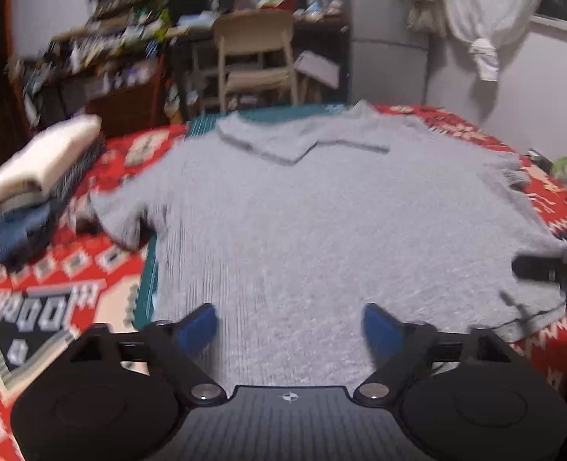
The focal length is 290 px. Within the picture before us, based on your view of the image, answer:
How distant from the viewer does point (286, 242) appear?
216mm

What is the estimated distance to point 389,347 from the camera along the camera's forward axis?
0.363 feet

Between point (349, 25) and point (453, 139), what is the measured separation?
129.4 cm

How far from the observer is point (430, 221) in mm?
227

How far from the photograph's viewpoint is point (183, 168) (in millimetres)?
328

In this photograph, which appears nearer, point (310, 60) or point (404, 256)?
point (404, 256)

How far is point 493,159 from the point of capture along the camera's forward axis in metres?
0.330

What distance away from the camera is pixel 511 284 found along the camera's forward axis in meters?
0.166

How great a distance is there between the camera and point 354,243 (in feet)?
0.694

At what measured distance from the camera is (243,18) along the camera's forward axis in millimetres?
924

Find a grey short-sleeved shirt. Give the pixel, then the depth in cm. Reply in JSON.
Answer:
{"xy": [310, 211], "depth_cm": 24.5}

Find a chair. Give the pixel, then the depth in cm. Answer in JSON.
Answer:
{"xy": [256, 58], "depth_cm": 164.0}

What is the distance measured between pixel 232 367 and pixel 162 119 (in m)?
1.785

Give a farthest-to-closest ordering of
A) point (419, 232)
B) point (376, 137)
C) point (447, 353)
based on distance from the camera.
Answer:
point (376, 137) → point (419, 232) → point (447, 353)

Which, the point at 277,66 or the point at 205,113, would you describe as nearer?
the point at 277,66

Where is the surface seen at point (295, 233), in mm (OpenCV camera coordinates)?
(9, 2, 224)

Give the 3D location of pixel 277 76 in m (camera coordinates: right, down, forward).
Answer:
(-0.030, -0.718, 1.200)

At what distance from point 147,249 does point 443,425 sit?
23.3 cm

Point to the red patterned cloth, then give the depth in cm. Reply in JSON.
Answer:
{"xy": [60, 280], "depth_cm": 19.6}

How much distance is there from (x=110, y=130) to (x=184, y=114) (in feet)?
1.883
